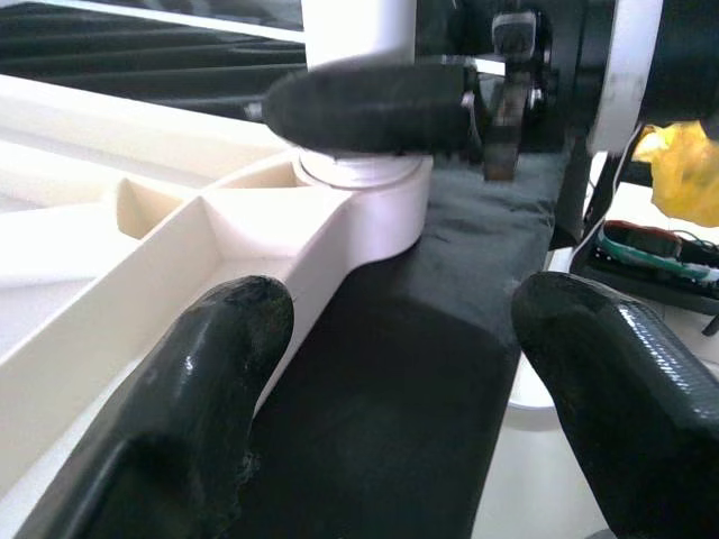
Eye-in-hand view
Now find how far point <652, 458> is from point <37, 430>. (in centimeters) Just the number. 14.2
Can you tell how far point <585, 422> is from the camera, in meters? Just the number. 0.073
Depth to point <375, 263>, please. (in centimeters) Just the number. 19.7
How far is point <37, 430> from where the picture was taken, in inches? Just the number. 4.9
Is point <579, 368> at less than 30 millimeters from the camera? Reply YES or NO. NO
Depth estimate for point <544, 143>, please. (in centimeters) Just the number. 12.7
